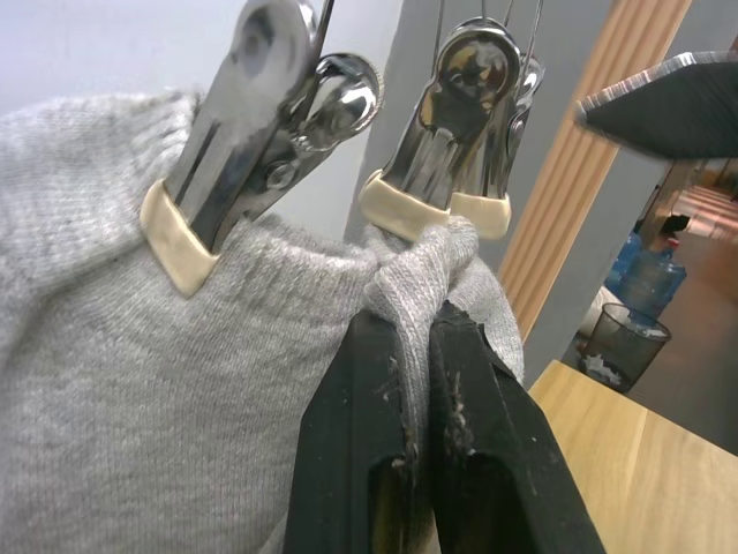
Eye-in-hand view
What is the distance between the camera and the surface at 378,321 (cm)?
approximately 7.7 centimeters
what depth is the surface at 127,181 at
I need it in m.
approximately 0.090 meters
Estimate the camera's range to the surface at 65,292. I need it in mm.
approximately 84 millimeters
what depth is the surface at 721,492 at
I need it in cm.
approximately 34.9 centimeters
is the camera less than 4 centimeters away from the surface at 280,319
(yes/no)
no
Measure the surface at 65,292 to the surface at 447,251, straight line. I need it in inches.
approximately 3.0 inches
